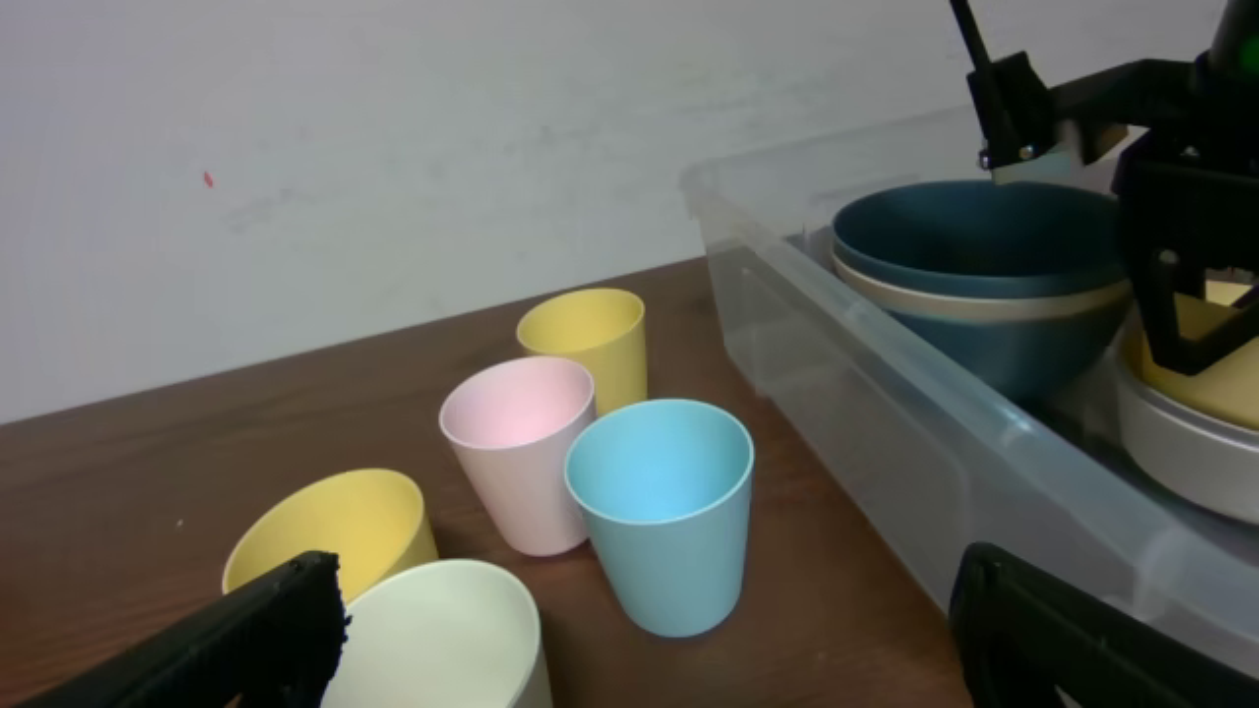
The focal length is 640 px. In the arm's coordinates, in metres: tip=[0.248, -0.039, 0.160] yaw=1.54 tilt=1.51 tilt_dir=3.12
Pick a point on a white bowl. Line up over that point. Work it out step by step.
White bowl: pixel (1191, 443)
Spot straight below the gripper: below the picture
Error right in the picture: about 0.213 m
Error up in the picture: about 0.140 m
Picture right, in the arm's axes = (cos(yaw), sin(yaw)) = (cos(1.54), sin(1.54)) = (0.031, 1.000)
Picture up, in the arm's axes = (-sin(yaw), cos(yaw)) = (-1.000, 0.031)
Move = error right * picture right + error up * picture up = 0.213 * (0.031, 1.000) + 0.140 * (-1.000, 0.031) = (-0.133, 0.217) m
New position = tip + move = (0.248, -0.039) + (-0.133, 0.217) = (0.115, 0.178) m
Distance to move = sqrt((-0.133)^2 + 0.217^2) = 0.255 m
Lined up before the move (within 0.02 m)? 0.255 >= 0.02, so no
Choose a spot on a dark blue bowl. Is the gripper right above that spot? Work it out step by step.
Dark blue bowl: pixel (984, 217)
Spot straight below the gripper: below the picture
Error right in the picture: about 0.215 m
Error up in the picture: about 0.332 m
Picture right, in the arm's axes = (cos(yaw), sin(yaw)) = (cos(1.54), sin(1.54)) = (0.031, 1.000)
Picture up, in the arm's axes = (-sin(yaw), cos(yaw)) = (-1.000, 0.031)
Move = error right * picture right + error up * picture up = 0.215 * (0.031, 1.000) + 0.332 * (-1.000, 0.031) = (-0.325, 0.225) m
New position = tip + move = (0.248, -0.039) + (-0.325, 0.225) = (-0.077, 0.186) m
Distance to move = sqrt((-0.325)^2 + 0.225^2) = 0.395 m
Lined up (within 0.02 m)? 0.395 >= 0.02, so no
